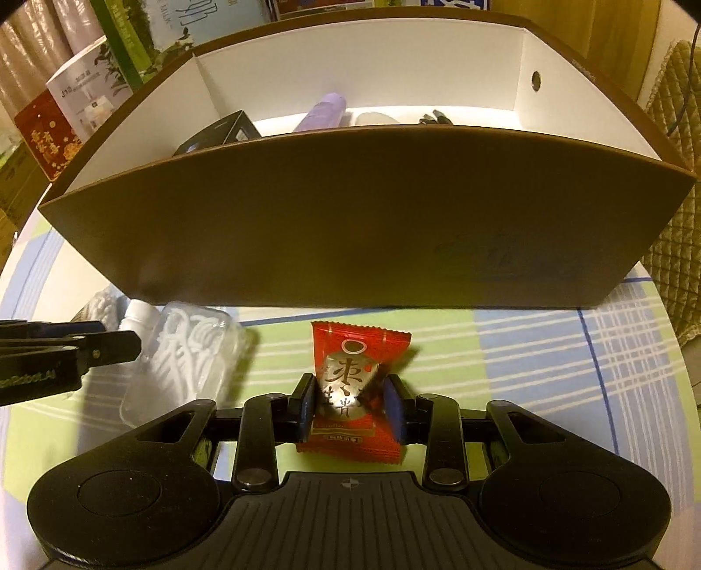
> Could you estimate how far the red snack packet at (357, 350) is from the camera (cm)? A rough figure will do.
14 cm, roughly.
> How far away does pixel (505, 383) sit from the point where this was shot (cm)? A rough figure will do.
The camera is 16 cm from pixel (505, 383).
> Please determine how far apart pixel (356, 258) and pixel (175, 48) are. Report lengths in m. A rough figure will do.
~0.39 m
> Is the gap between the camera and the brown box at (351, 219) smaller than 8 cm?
no
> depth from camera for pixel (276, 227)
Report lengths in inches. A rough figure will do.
Roughly 5 in from the viewpoint.
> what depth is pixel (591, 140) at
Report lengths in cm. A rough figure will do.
I'd say 15 cm.
